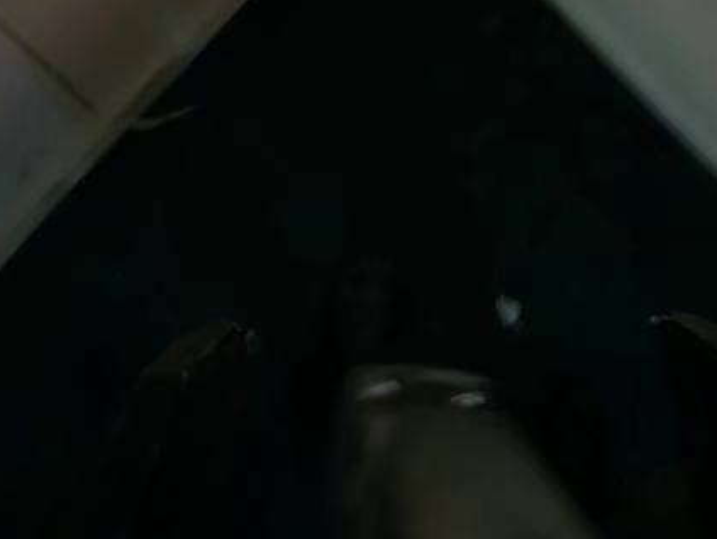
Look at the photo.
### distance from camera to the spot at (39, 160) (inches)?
The spot at (39, 160) sits about 24.9 inches away.

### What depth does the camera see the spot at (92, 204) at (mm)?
Approximately 639 millimeters.

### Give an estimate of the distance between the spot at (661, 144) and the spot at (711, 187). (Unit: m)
They're about 0.066 meters apart.

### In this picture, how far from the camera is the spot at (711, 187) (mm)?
The spot at (711, 187) sits about 671 millimeters away.

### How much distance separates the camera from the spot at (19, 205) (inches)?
Somewhere near 24.8 inches.

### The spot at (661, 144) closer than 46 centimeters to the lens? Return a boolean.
false

